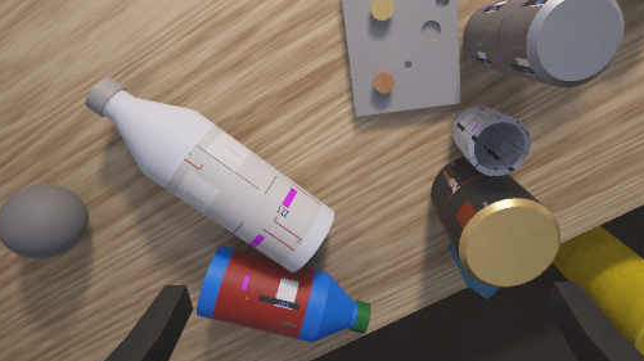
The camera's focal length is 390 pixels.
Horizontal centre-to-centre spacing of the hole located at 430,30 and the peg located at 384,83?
5.6 cm.
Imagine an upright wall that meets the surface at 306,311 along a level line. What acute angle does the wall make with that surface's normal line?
27 degrees.
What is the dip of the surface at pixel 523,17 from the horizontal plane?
90 degrees.
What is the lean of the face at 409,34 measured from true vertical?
90 degrees.
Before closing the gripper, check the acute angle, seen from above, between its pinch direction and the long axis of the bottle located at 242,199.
41 degrees.
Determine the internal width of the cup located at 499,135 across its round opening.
4.0 cm.
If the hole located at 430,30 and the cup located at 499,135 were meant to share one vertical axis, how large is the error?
9.9 cm.
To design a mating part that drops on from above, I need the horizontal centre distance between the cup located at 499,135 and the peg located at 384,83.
9.9 cm.
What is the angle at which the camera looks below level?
69 degrees.
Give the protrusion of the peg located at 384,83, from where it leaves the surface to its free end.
0.9 cm.
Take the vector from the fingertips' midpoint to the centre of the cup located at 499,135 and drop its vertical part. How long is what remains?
11.6 cm.
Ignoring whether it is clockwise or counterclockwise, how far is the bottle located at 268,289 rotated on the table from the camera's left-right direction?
16 degrees.
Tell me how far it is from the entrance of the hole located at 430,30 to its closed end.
0.4 cm.
